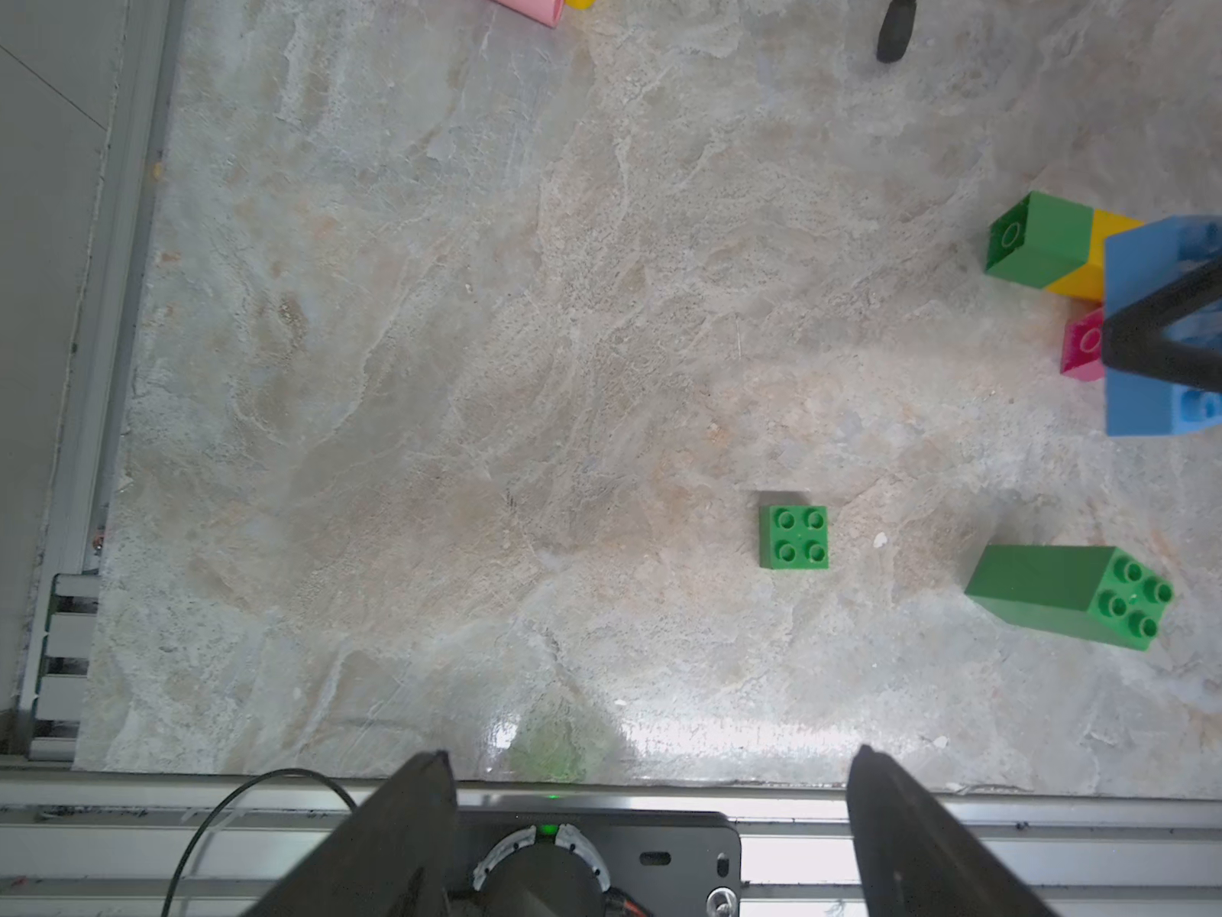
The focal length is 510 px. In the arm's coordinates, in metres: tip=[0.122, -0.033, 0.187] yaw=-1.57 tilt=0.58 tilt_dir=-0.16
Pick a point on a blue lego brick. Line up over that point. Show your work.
Blue lego brick: at (1155, 253)
Where the gripper would land: (615, 621)
Offset right in the picture ≈ 0.180 m
Offset up in the picture ≈ 0.131 m
Picture right, in the arm's axes = (cos(yaw), sin(yaw)) = (cos(-1.57), sin(-1.57)) = (0.001, -1.000)
Picture up, in the arm's axes = (-sin(yaw), cos(yaw)) = (1.000, 0.001)
Move = offset right · picture right + offset up · picture up = 0.180 · (0.001, -1.000) + 0.131 · (1.000, 0.001) = (0.131, -0.180) m
Goal = tip + move = (0.122, -0.033) + (0.131, -0.180) = (0.253, -0.213) m
Length of the move = √(0.131² + (-0.180)²) = 0.223 m
Already lined up (within 0.02 m)? 0.223 ≥ 0.02, so no
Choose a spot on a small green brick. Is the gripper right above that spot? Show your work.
Small green brick: at (1042, 234)
Where the gripper would land: (615, 621)
Offset right in the picture ≈ 0.235 m
Offset up in the picture ≈ 0.198 m
Picture right, in the arm's axes = (cos(yaw), sin(yaw)) = (cos(-1.57), sin(-1.57)) = (0.001, -1.000)
Picture up, in the arm's axes = (-sin(yaw), cos(yaw)) = (1.000, 0.001)
Move = offset right · picture right + offset up · picture up = 0.235 · (0.001, -1.000) + 0.198 · (1.000, 0.001) = (0.198, -0.235) m
Goal = tip + move = (0.122, -0.033) + (0.198, -0.235) = (0.320, -0.268) m
Length of the move = √(0.198² + (-0.235)²) = 0.307 m
Lined up (within 0.02 m)? 0.307 ≥ 0.02, so no
